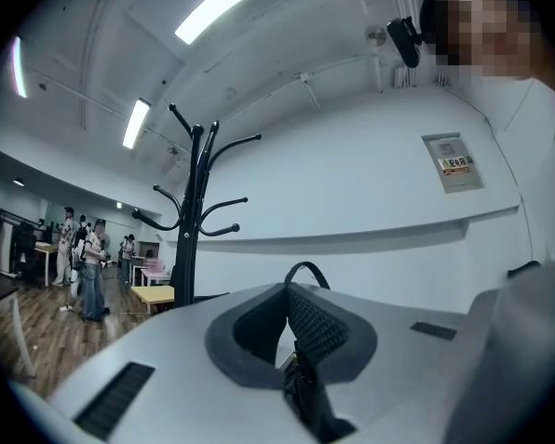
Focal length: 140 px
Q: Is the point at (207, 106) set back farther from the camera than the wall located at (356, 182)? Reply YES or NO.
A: YES
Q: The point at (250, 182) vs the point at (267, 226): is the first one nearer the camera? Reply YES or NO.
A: NO
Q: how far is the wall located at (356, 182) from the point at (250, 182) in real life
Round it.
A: From the point at (250, 182) to the wall located at (356, 182) it is 1.2 meters.
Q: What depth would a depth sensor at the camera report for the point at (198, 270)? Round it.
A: The image puts the point at (198, 270) at a depth of 2.1 meters.
